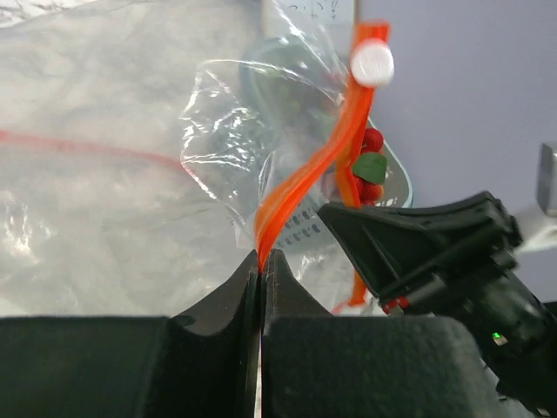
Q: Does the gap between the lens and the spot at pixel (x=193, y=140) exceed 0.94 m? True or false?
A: false
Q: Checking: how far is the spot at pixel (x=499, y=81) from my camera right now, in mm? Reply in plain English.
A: Relative to the camera, the spot at pixel (x=499, y=81) sits at a depth of 654 mm.
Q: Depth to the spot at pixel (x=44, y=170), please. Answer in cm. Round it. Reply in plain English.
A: The spot at pixel (x=44, y=170) is at a depth of 40 cm.
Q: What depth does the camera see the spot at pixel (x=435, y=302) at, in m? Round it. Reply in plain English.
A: The spot at pixel (x=435, y=302) is at a depth of 0.23 m.
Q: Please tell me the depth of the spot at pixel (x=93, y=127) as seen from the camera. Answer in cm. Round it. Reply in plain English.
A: Measured from the camera, the spot at pixel (x=93, y=127) is 45 cm away.
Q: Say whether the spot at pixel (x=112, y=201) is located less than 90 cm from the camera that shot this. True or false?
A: true
